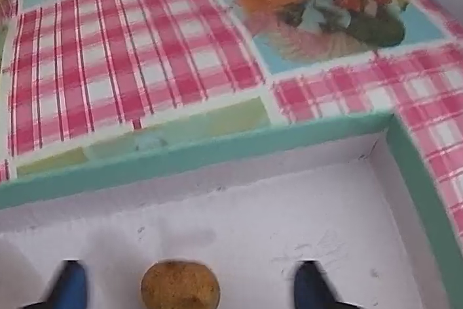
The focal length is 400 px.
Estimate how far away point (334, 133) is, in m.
0.137
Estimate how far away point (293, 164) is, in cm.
14.9
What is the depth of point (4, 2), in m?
0.226
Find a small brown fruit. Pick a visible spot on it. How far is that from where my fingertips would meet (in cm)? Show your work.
Where the fingertips would meet: at (190, 275), depth ≈ 12.9 cm
Small brown fruit: at (180, 294), depth ≈ 11.8 cm
Forward = object depth − fingertip depth = 11.8 − 12.9 = -1.1 cm
Right of the fingertips ≈ -0.3 cm
Down from the fingertips ≈ 0.3 cm
Straight-line distance = √(forward² + right² + down²) = √((-1.1)² + (-0.3)² + 0.3²) = 1.2 cm
